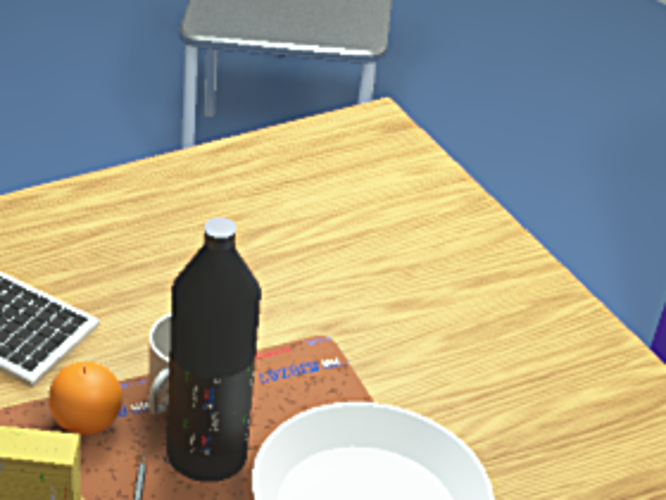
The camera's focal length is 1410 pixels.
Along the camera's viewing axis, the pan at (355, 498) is 4.9 feet out.
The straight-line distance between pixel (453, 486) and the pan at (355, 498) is 0.3 feet.
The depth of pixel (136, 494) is 4.8 feet.
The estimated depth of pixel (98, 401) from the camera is 4.9 feet.
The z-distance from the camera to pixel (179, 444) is 4.9 feet.
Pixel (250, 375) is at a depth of 4.7 feet.
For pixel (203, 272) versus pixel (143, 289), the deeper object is pixel (143, 289).
